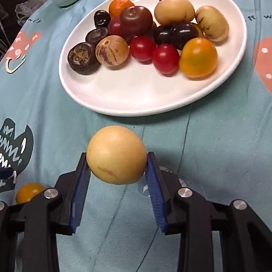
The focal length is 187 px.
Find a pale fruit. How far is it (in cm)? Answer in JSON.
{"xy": [117, 154], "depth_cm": 10.0}
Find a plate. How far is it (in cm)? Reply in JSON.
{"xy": [137, 95], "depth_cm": 20.7}
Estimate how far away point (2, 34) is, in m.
1.459
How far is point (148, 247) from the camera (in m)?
0.130
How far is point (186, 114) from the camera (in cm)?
17.6
